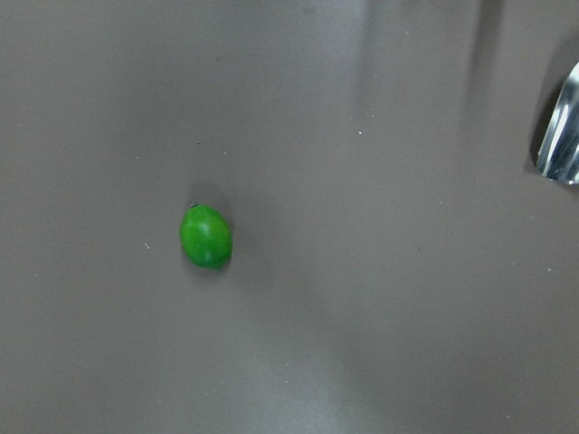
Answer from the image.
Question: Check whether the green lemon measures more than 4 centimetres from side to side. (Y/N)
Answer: Y.

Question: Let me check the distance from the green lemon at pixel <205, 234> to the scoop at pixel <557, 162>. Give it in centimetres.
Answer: 38.0 centimetres.

